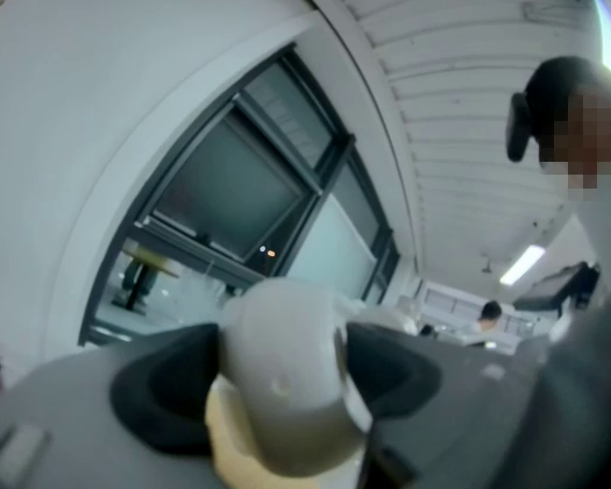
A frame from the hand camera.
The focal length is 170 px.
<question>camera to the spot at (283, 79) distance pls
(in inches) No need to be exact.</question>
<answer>40 inches</answer>
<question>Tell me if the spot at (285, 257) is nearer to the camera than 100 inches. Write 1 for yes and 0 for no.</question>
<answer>1</answer>
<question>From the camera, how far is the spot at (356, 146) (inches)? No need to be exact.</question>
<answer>61 inches</answer>
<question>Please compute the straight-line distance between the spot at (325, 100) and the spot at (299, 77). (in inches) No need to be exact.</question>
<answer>11 inches</answer>
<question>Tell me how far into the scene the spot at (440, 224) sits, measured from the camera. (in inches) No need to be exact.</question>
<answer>92 inches</answer>
